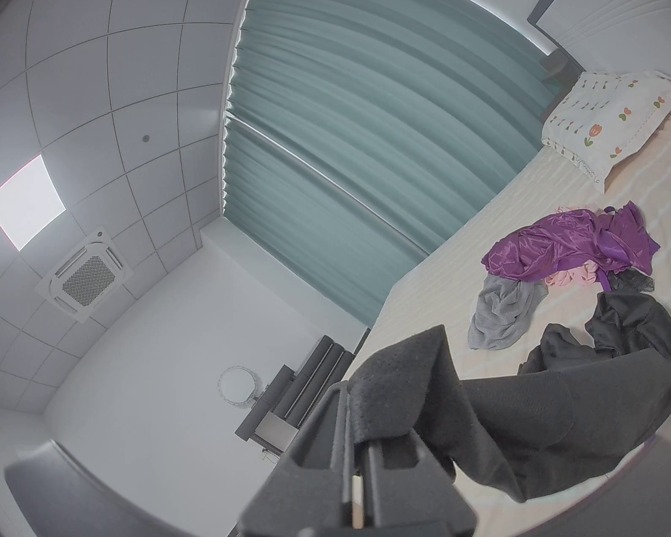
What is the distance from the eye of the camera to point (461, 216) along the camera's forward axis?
1.487 metres

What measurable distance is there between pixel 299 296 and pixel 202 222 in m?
1.806

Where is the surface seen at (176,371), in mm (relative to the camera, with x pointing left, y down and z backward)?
(2065, 1304, -2312)

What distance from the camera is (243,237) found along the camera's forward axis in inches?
125.57

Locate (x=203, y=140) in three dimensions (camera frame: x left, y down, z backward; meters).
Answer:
(1.481, -1.404, -2.023)

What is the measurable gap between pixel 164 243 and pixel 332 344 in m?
2.629

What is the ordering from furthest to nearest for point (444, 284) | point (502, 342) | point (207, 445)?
point (207, 445)
point (444, 284)
point (502, 342)

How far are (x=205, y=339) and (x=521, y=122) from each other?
12.529 feet

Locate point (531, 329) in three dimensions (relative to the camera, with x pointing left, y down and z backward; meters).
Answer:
(-0.442, 0.138, -0.375)

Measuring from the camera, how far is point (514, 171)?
3.586 feet

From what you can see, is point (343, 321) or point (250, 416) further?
point (343, 321)

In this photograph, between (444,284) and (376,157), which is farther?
(376,157)

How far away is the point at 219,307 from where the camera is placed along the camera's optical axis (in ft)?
9.436

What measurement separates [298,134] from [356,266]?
1465 mm

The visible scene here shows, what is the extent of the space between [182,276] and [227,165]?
68.30 inches

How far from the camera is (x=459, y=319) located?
0.678m

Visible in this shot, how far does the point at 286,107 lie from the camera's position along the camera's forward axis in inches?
64.15

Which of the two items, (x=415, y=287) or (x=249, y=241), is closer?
(x=415, y=287)

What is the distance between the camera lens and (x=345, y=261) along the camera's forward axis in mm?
2486

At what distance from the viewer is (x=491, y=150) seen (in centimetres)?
110.6

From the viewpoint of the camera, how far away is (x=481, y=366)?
0.450 m

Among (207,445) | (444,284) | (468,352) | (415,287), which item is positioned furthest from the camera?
(207,445)

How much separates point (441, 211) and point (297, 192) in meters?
1.418
